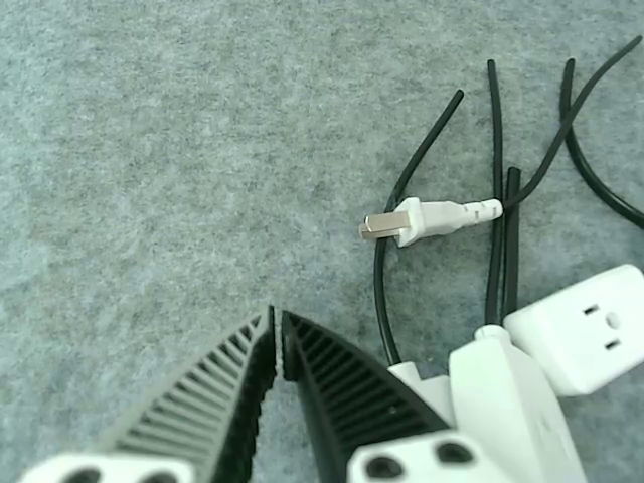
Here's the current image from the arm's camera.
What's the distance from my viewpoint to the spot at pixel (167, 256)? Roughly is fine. 186 millimetres, roughly.
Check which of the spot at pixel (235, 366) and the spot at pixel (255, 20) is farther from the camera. That's the spot at pixel (255, 20).
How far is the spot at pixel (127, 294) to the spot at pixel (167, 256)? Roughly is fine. They're about 21 millimetres apart.
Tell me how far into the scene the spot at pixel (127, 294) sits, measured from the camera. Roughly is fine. That's 180 millimetres.
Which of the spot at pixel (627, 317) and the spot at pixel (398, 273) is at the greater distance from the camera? The farther one is the spot at pixel (398, 273).
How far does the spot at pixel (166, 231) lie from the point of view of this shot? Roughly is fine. Depth: 190 millimetres.
